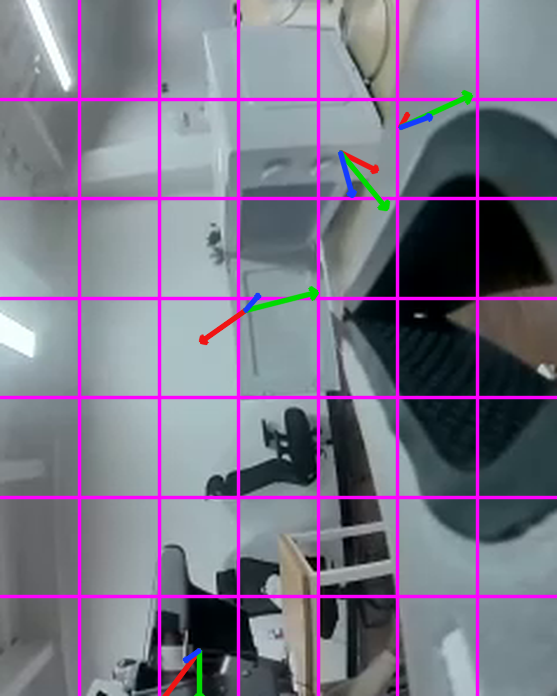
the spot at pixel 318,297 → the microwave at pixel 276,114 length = 0.5 metres.
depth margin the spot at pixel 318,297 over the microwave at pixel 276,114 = 0.4 metres.
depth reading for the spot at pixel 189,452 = 2.9 metres.
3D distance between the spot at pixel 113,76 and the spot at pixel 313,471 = 5.1 metres.
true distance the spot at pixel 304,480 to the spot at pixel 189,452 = 1.0 metres.
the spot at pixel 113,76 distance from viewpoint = 3.6 metres.
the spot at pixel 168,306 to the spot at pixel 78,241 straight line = 1.2 metres.
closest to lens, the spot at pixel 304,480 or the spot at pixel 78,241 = The spot at pixel 304,480.
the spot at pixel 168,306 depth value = 3.1 metres.
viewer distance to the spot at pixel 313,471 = 2.6 metres.
